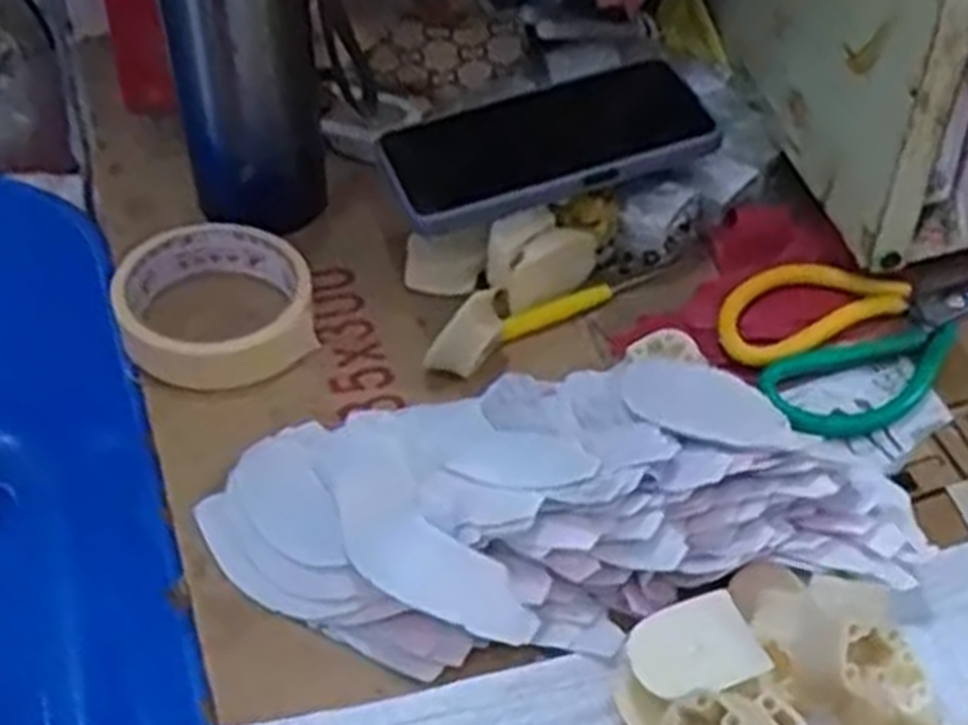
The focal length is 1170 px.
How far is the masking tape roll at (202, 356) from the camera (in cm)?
58.2
